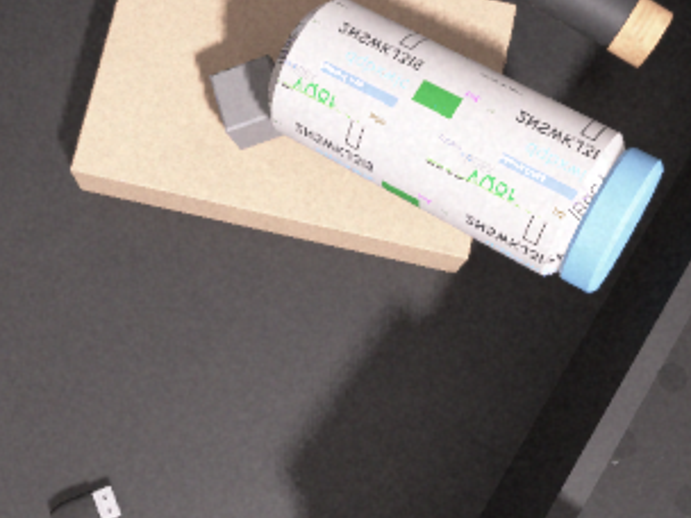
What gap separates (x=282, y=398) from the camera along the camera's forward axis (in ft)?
1.762

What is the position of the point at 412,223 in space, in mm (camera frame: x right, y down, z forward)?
(31, -16, 520)

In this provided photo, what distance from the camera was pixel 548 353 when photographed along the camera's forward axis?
0.551 m

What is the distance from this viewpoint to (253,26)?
20.96 inches

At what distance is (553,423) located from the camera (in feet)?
1.647

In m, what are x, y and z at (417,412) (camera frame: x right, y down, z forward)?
(0.034, 0.072, 0.541)

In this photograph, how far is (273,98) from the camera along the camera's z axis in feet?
1.489

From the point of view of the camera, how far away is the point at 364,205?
52.0 centimetres

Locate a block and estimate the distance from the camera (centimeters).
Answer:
[246, 101], 49.2 centimeters

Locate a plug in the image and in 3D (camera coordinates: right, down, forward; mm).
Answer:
(85, 512), at (-117, 114, 511)

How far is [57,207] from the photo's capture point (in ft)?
1.792

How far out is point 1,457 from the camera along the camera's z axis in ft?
1.713
